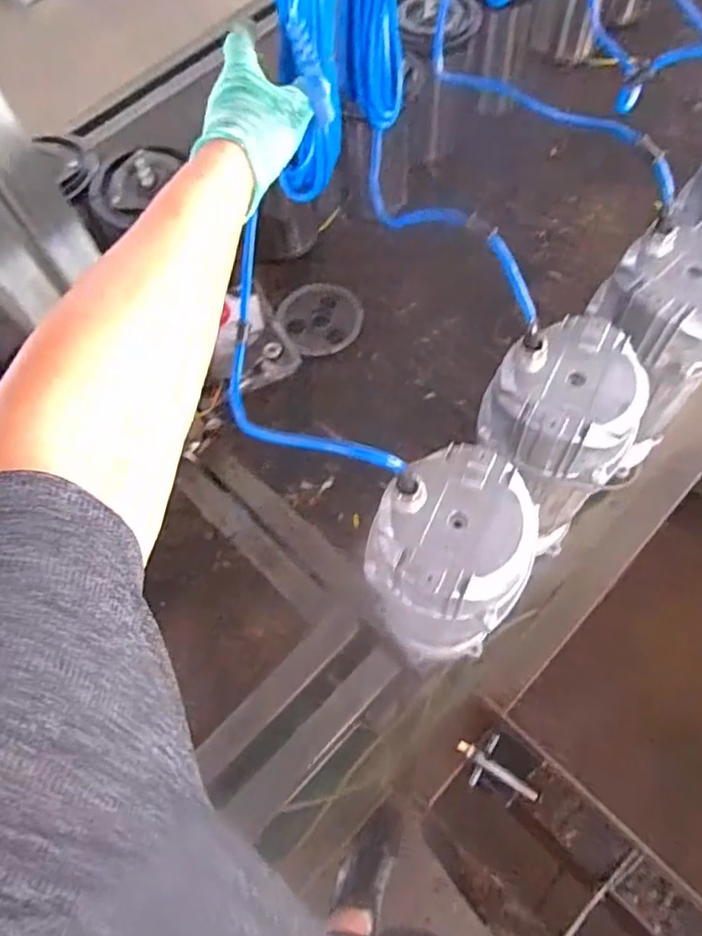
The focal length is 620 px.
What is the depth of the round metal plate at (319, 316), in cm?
89.8
